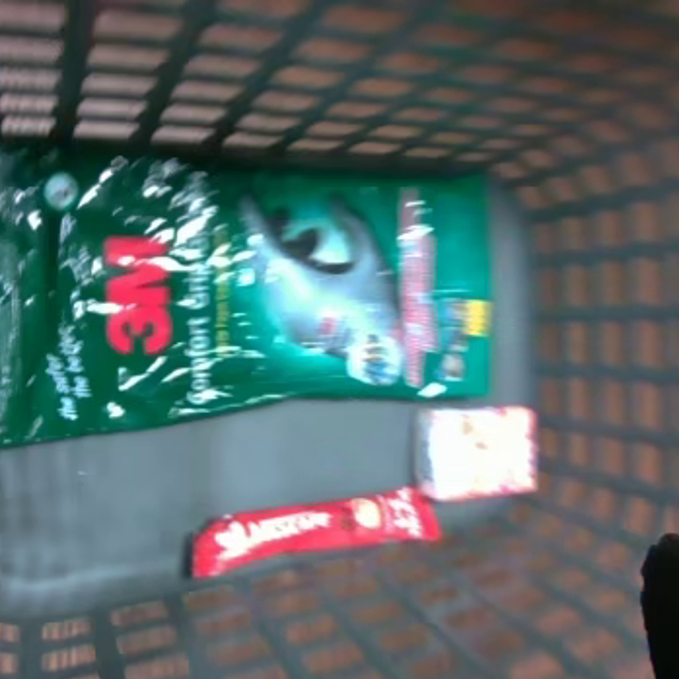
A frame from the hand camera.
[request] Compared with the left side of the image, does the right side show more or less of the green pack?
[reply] Less
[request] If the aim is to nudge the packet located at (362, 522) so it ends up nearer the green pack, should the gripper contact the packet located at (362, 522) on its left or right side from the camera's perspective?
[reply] Right
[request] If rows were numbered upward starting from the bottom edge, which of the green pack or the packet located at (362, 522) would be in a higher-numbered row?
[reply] The green pack
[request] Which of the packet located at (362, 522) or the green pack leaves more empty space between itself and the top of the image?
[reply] The packet
